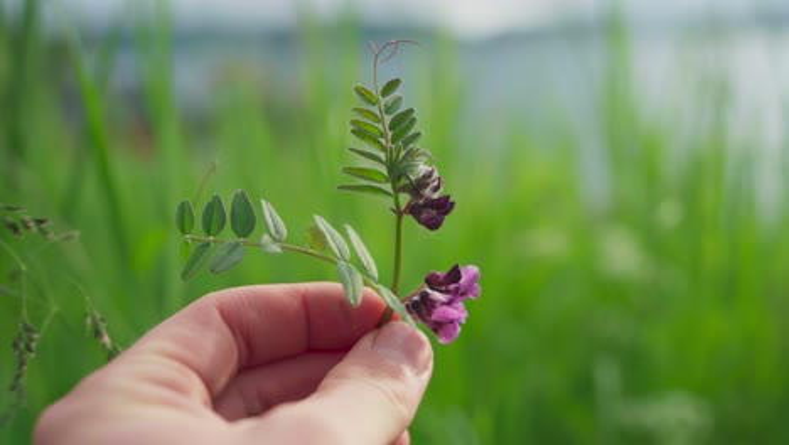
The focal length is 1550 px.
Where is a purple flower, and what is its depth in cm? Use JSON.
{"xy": [445, 300], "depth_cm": 41.1}
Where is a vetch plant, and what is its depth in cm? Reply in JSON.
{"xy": [338, 246], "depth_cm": 41.8}
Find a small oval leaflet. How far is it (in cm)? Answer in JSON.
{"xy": [363, 253], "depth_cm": 42.4}
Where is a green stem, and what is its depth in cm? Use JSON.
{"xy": [393, 187], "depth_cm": 41.4}
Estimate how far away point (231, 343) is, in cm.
41.6
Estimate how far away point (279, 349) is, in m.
0.44
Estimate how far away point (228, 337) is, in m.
0.41
